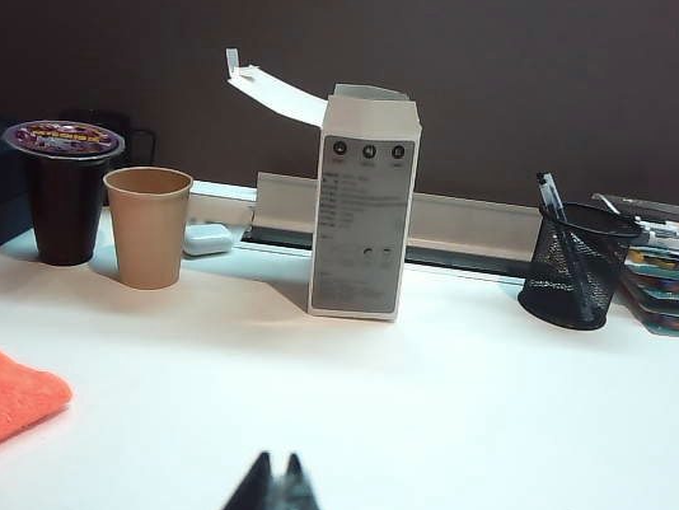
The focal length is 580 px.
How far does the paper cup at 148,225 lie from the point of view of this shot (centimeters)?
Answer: 48.6 cm
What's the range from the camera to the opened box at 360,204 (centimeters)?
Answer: 46.6 cm
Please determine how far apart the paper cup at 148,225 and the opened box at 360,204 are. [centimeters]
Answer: 18.0 cm
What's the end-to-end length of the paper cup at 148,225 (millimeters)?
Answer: 111 mm
